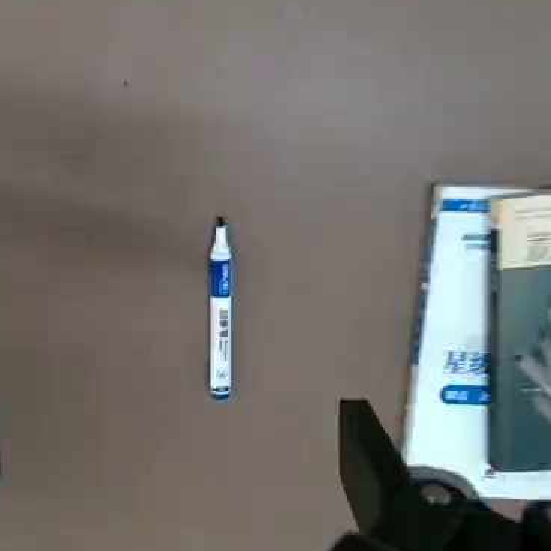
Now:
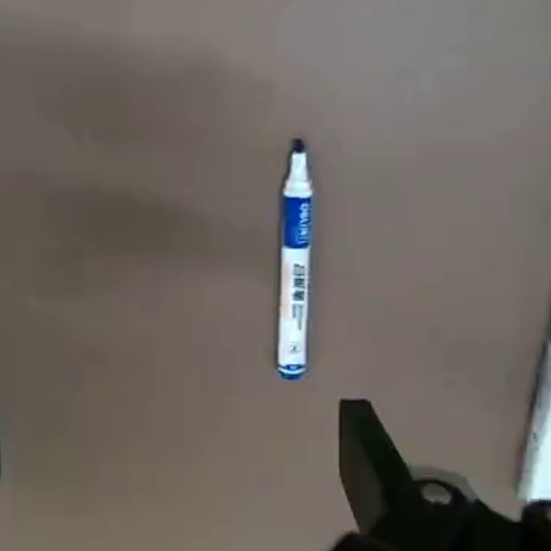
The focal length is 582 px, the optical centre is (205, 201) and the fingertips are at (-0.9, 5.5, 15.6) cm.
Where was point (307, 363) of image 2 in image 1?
[232, 385]
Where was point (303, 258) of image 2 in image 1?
[225, 305]
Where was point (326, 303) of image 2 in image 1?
[244, 338]
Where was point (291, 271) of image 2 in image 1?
[217, 315]
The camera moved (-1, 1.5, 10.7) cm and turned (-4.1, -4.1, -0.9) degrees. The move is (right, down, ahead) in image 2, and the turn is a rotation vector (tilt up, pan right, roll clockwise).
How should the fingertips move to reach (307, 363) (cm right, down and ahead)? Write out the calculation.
In image 1: (232, 385)
Lens distortion: small
Without the rotation = (232, 385) rotated by (4.1, 4.1, 0.9) degrees = (270, 342)
Parallax in x = 270 - 307 = -37 px
Pixels from centre = 270 - 205 = 65 px
Depth = (focal length * move right - pixels from centre * move ahead) / parallax = (582 * (-1) - 65 * 10.7) / (-37) = (-582 - 695.5) / (-37) = -1277.5 / (-37) = 34.5 cm
Right of the camera = (x - centre x) * depth / focal length = (307 - 205) * 34.5 / 582 = 6.0 cm
Down from the camera = (y - centre y) * depth / focal length = (363 - 201) * 34.5 / 582 = 9.6 cm
Offset = (right, down, depth) - fingertips = (6.0, 9.6, 34.5) - (-0.9, 5.5, 15.6) = (6.9, 4.1, 18.9) cm
Between the fingers? no
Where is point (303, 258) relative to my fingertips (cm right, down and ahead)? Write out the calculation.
In image 1: (225, 305)
Lens distortion: small
Without the rotation = (225, 305) rotated by (4.1, 4.1, 0.9) degrees = (265, 264)
Parallax in x = 265 - 303 = -38 px
Pixels from centre = 265 - 205 = 60 px
Depth = (focal length * move right - pixels from centre * move ahead) / parallax = (582 * (-1) - 60 * 10.7) / (-38) = (-582 - 642) / (-38) = -1224 / (-38) = 32.2 cm
Right of the camera = (x - centre x) * depth / focal length = (303 - 205) * 32.2 / 582 = 5.4 cm
Down from the camera = (y - centre y) * depth / focal length = (258 - 201) * 32.2 / 582 = 3.2 cm
Offset = (right, down, depth) - fingertips = (5.4, 3.2, 32.2) - (-0.9, 5.5, 15.6) = (6.3, -2.3, 16.6) cm
Between the fingers? no
